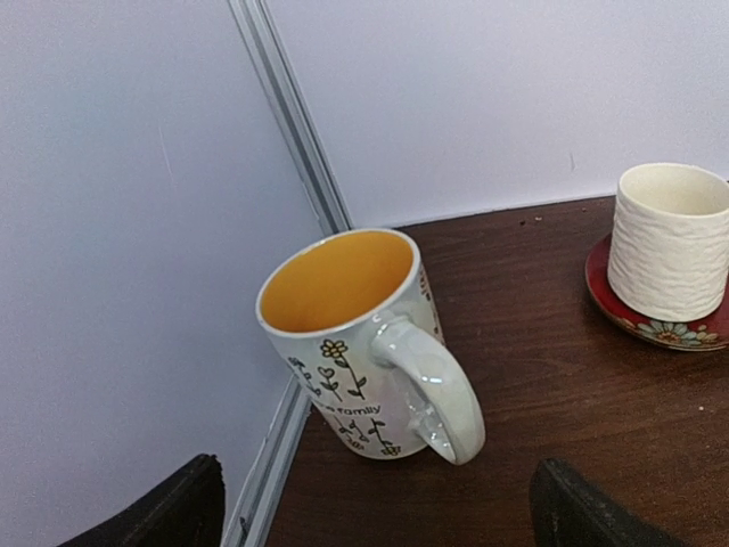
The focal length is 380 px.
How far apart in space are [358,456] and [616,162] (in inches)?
17.05

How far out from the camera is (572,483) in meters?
0.073

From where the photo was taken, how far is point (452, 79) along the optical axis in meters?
0.382

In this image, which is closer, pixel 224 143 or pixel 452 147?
pixel 224 143

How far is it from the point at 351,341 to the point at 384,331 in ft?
0.048

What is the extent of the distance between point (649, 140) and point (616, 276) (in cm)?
25.4

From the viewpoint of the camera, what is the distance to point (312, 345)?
0.162m

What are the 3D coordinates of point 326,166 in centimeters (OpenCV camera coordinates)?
(-6.2, -15.1, 47.2)

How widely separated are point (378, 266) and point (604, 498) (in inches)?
6.73

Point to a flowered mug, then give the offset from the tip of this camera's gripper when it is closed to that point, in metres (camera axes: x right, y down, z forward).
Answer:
(354,343), offset (-0.010, -0.028, 0.067)

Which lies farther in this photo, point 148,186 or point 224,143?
point 224,143

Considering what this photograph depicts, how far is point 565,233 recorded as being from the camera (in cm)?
35.9

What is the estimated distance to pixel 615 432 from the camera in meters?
0.187

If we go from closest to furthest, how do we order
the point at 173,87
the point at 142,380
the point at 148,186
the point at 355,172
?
the point at 142,380, the point at 148,186, the point at 173,87, the point at 355,172

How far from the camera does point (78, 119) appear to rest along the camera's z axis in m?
0.174

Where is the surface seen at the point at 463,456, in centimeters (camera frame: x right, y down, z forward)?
(4.0, 7.8, 16.0)

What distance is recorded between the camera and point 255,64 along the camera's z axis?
37.7 centimetres

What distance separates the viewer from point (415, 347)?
152 millimetres
